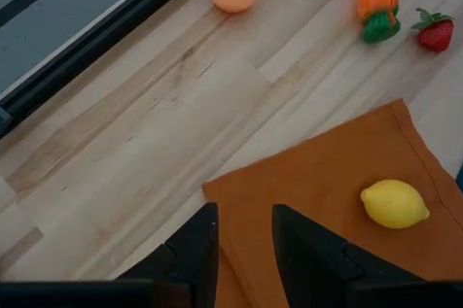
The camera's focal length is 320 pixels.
| the orange vegetable located at (370, 8) sideways distance from gripper | Right 0.151 m. |
| hand-frame displacement to the strawberry located at (435, 27) | Right 0.220 m / up 0.082 m / forward 0.266 m. |
| the orange cloth located at (314, 178) side relative to gripper (left/right) | Right. |
